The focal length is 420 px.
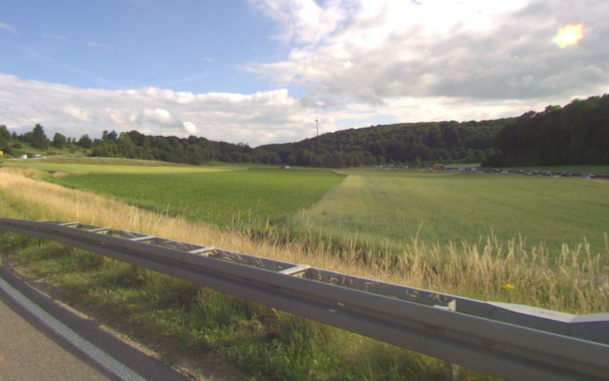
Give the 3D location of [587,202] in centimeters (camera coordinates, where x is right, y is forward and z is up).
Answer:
(4398, 6985, -174)

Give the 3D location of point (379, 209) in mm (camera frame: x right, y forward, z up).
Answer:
(7315, 42543, -1789)

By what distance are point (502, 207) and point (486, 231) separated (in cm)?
3289

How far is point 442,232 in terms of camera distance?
30700mm

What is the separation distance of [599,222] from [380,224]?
27802 mm

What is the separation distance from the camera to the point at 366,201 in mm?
50038

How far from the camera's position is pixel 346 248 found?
70.6ft

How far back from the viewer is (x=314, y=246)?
72.1 feet

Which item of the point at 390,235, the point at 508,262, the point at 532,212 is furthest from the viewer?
the point at 532,212

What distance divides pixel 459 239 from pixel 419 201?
110ft

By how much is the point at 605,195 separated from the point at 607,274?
227ft

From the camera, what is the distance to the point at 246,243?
20.9m

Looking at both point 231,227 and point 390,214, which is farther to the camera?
point 390,214

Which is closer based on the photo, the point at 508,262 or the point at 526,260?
the point at 508,262

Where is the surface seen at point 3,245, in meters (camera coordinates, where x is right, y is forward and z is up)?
(-6.58, 8.69, -1.17)

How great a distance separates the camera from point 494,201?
73.3m

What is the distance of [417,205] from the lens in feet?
175

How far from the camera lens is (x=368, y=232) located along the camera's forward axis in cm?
2709

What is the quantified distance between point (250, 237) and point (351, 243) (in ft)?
20.8

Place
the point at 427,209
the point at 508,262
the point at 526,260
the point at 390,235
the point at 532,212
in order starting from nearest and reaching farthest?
the point at 508,262, the point at 526,260, the point at 390,235, the point at 427,209, the point at 532,212

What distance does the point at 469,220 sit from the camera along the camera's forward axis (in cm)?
3942

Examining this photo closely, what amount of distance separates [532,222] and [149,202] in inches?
1458

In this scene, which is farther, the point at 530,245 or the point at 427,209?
the point at 427,209
